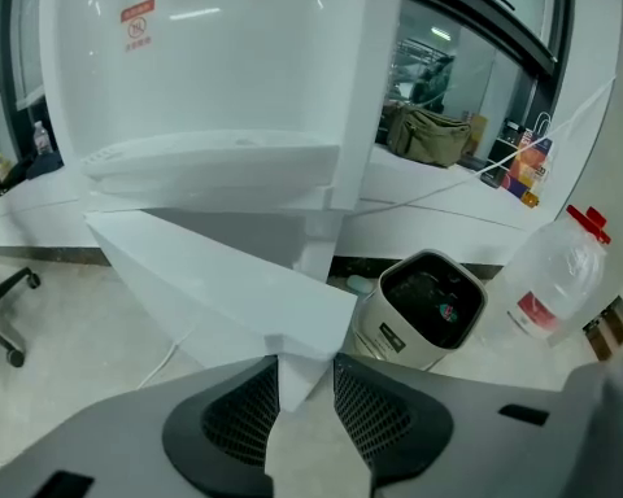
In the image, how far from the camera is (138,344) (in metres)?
0.377

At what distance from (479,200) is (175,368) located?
0.974m

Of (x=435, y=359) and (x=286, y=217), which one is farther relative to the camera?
(x=435, y=359)

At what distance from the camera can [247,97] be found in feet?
0.427

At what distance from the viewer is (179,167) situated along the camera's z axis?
11.9 cm

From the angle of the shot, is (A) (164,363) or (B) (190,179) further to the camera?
(A) (164,363)

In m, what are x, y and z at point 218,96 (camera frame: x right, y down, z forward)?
(-0.073, -0.124, 0.126)

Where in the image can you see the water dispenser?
(217, 53)

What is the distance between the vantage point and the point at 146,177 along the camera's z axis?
0.120 metres

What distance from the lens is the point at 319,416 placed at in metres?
0.339

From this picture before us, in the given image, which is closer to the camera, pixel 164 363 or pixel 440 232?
pixel 164 363

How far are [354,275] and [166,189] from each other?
1.965ft

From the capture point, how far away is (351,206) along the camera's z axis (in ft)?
0.570

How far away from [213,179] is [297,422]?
1.518 ft

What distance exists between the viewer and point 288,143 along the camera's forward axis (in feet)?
0.428

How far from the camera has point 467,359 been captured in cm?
45.1

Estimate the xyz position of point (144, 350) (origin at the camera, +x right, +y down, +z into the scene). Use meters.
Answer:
(-0.429, 0.260, 0.371)

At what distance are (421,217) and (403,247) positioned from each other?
11.2 centimetres
